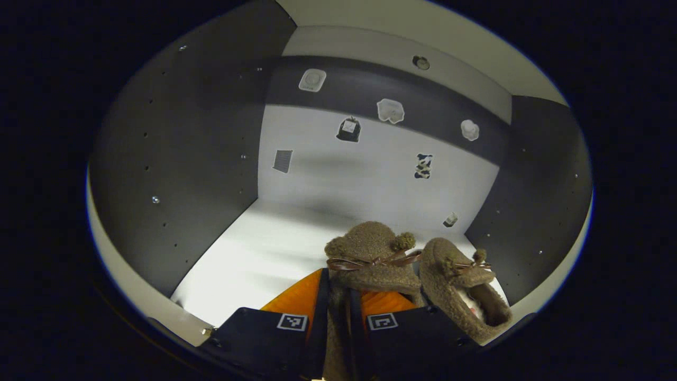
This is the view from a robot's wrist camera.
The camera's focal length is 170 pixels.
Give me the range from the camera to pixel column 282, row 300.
Around 7.0 cm.
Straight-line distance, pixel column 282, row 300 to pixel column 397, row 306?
Around 6.2 cm.
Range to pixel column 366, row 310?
Around 6.9 cm.
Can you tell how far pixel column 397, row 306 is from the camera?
Around 6.7 cm.
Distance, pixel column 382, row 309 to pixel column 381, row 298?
Around 1.1 cm.
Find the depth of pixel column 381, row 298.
Around 7.8 cm.
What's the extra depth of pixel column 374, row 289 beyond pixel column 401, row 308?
Around 2.3 cm.
